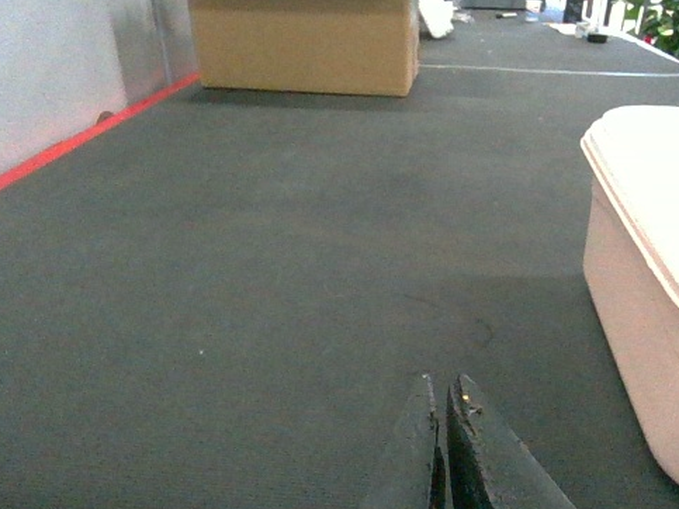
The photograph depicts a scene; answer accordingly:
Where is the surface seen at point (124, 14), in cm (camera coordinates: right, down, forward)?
(-42.1, -47.4, 117.3)

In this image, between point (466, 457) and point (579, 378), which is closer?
point (466, 457)

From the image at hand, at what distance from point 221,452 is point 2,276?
13.68 inches

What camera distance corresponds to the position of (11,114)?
882mm

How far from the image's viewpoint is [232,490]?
353 millimetres

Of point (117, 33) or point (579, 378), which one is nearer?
point (579, 378)

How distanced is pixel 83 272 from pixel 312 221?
0.812 ft

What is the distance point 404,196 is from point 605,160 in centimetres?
35.7

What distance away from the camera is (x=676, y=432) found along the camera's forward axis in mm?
302

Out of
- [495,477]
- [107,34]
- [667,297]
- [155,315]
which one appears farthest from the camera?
[107,34]

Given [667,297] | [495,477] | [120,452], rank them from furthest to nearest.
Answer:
1. [120,452]
2. [667,297]
3. [495,477]

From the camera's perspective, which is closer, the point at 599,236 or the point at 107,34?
the point at 599,236

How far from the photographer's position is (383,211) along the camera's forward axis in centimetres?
70.2

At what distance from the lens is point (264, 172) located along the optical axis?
0.832 m

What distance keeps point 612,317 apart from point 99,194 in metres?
0.645

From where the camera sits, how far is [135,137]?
0.995m

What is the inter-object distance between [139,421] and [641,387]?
34.1cm

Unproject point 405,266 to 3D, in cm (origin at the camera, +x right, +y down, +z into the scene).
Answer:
(6.8, 1.2, 57.8)

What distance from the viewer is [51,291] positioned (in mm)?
561

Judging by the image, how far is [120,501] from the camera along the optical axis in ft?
1.163

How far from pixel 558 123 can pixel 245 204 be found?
25.02 inches

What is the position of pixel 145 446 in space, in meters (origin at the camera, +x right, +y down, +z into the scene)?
(-0.128, 0.128, 0.386)

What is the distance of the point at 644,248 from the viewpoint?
310 millimetres
